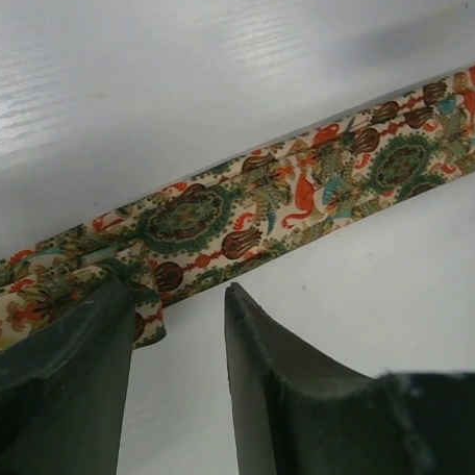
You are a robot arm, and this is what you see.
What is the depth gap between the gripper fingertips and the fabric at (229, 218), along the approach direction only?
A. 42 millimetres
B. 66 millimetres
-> A
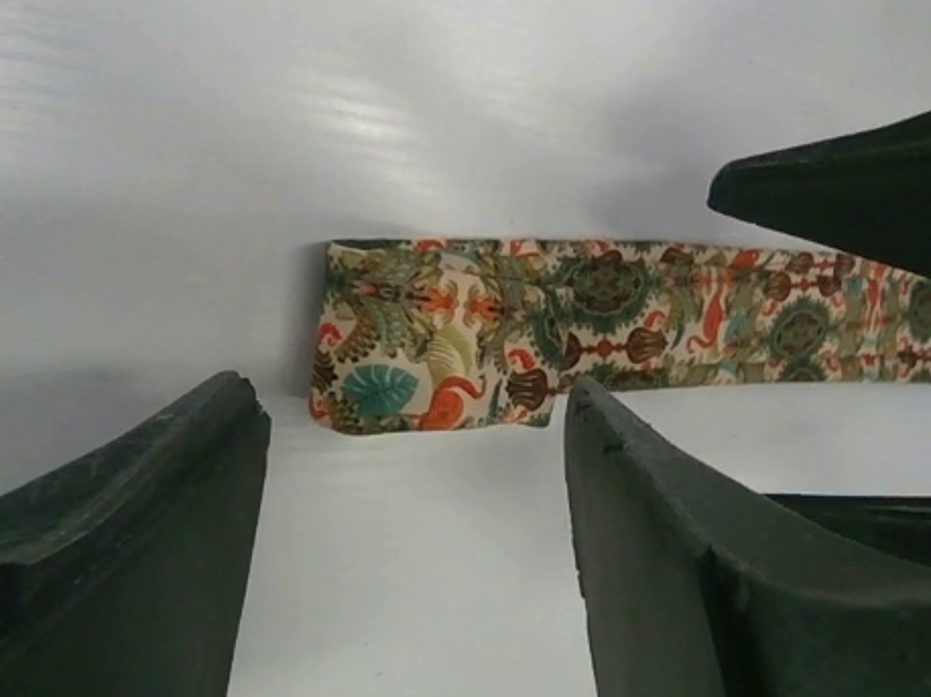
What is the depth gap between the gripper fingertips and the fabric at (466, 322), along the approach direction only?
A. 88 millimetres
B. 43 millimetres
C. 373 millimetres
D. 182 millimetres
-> B
